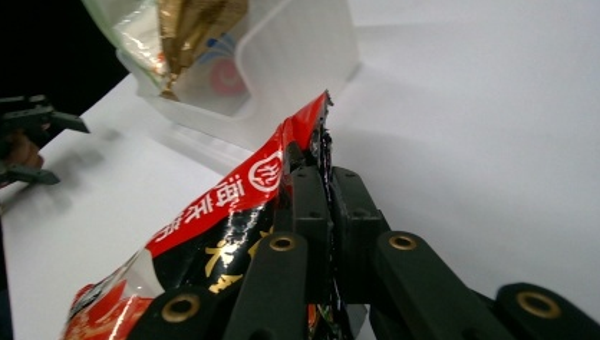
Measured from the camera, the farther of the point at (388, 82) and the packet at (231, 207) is the point at (388, 82).
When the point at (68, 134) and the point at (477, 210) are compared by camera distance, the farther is the point at (68, 134).
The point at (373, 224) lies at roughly 2.9 inches from the camera.
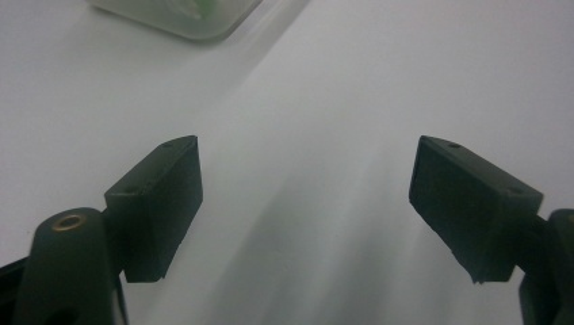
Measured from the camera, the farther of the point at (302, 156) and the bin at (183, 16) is the bin at (183, 16).
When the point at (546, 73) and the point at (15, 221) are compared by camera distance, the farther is the point at (546, 73).
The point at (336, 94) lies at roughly 6.3 inches from the camera.
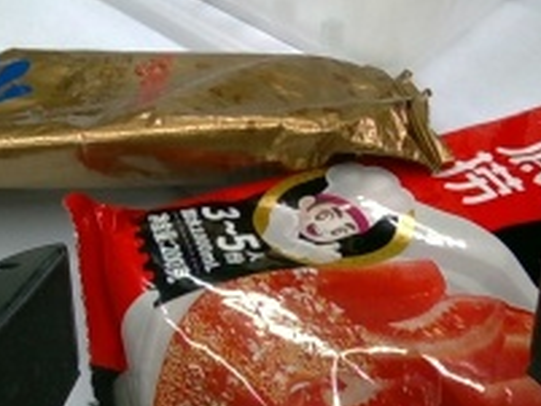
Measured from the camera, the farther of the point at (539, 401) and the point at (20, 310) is the point at (539, 401).
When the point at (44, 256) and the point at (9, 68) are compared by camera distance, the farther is the point at (9, 68).
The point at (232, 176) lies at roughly 6.4 inches from the camera.
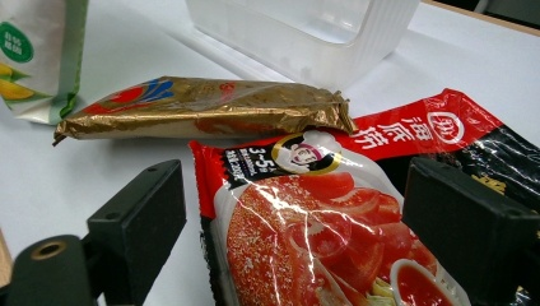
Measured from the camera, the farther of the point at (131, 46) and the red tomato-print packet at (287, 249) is the point at (131, 46).
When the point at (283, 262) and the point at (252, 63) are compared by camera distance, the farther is the point at (252, 63).
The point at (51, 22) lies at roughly 7.1 inches from the camera.
